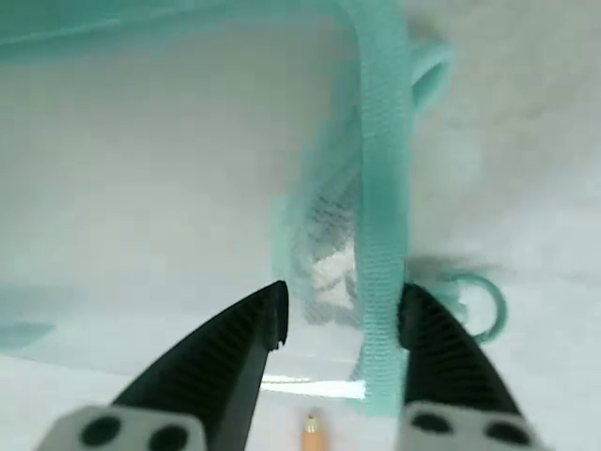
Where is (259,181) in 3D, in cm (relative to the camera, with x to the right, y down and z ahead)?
(-1.3, -1.4, 16.2)

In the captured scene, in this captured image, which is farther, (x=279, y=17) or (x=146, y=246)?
(x=146, y=246)

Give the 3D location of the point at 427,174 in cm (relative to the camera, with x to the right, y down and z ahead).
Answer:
(4.4, -1.5, 14.2)

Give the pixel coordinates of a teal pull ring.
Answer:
(481, 303)

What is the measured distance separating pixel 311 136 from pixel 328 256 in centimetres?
4.5

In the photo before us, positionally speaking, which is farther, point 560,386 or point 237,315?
point 560,386

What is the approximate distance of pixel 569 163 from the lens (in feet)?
0.438

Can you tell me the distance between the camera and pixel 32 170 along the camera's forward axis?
0.177 metres

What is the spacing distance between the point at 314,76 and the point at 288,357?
0.428 ft

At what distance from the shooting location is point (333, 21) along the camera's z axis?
0.430 ft

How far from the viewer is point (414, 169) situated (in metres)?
0.143

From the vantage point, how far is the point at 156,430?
2.81 inches

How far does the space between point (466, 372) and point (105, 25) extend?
0.150 metres

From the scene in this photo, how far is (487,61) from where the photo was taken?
123 millimetres

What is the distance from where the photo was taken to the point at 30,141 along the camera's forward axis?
169 mm

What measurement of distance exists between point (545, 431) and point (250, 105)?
187 millimetres

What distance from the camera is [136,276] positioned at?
200 mm
